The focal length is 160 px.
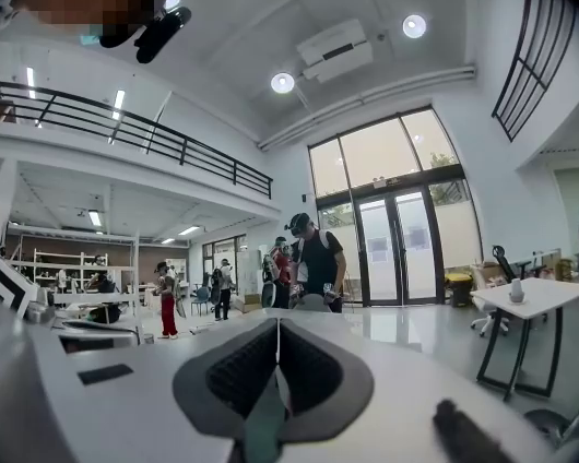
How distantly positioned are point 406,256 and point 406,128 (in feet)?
10.29

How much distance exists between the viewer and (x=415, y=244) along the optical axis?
10.123 feet

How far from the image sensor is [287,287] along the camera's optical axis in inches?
108.13

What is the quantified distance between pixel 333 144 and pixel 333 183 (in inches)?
48.41

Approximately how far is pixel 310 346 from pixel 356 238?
4.04 m

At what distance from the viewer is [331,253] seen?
64.96 inches

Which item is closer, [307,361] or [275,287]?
[307,361]

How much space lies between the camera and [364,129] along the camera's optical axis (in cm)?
395.0

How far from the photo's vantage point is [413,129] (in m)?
3.23

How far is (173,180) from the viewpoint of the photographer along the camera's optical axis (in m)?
2.32

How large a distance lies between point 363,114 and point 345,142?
2.952 feet

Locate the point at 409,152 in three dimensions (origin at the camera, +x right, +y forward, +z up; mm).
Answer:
(2862, 3299, 1899)

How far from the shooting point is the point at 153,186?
2.03 metres

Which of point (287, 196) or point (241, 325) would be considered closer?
point (241, 325)

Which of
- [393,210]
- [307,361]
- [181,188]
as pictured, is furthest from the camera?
[393,210]

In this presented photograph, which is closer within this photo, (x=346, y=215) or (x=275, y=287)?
(x=275, y=287)

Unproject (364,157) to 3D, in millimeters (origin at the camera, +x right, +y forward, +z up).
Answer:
(1923, 3884, 1890)

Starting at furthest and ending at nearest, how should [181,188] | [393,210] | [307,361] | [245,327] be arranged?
[393,210]
[181,188]
[245,327]
[307,361]

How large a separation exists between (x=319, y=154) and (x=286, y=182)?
127.6 cm

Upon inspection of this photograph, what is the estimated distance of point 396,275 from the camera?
323.1cm

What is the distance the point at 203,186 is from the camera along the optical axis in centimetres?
283.2

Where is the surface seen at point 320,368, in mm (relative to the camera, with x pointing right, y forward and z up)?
(16, 66, -67)

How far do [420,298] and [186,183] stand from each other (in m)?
5.11
